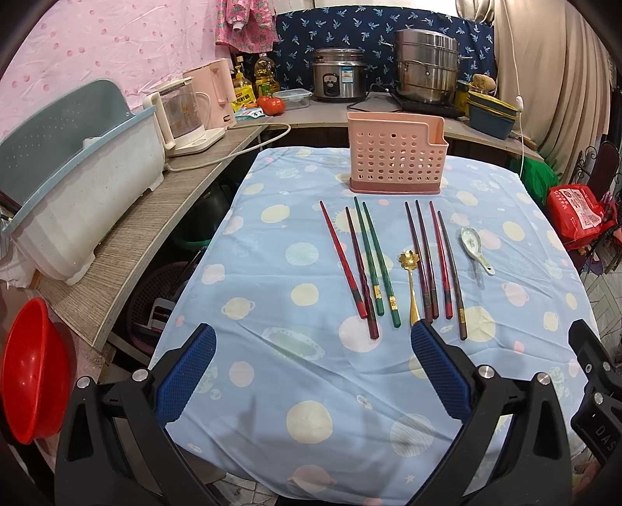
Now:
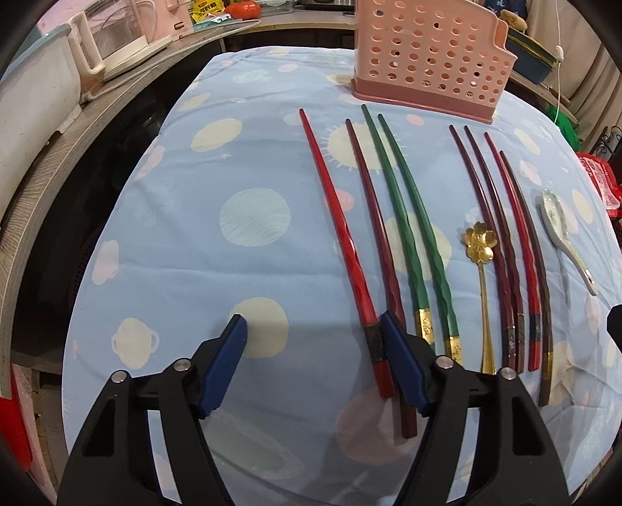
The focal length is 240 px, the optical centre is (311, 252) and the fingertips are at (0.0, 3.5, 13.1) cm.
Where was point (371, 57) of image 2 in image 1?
[358, 167]
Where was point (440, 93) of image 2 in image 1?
[399, 183]
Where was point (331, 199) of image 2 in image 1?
[337, 246]
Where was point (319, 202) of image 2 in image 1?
[332, 247]
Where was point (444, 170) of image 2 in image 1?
[395, 229]
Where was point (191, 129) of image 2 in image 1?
[258, 208]
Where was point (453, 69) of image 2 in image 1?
[405, 166]
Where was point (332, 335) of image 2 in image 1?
[338, 295]
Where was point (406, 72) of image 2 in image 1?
[378, 174]
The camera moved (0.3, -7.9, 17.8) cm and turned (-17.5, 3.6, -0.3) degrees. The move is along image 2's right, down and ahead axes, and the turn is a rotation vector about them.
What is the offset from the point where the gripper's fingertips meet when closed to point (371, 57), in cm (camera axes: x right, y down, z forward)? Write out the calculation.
Same point in image 1: (358, 167)
Lens distortion: too large to triangulate
Depth ≈ 17.4 cm
Right of the camera ≈ 6.0 cm
Down from the camera ≈ -19.4 cm
From the fingertips = (right, down, depth) − fingertips = (6.0, -19.4, 17.4) − (0.0, 3.5, 13.1) = (6.0, -22.9, 4.3) cm
Would closing now pinch that exact spot? no
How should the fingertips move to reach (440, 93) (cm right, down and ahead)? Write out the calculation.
Same point in image 1: (399, 183)
Lens distortion: too large to triangulate
Depth ≈ 19.0 cm
Right of the camera ≈ 14.0 cm
Down from the camera ≈ -17.2 cm
From the fingertips = (right, down, depth) − fingertips = (14.0, -17.2, 19.0) − (0.0, 3.5, 13.1) = (14.0, -20.7, 5.9) cm
Would closing now pinch that exact spot? no
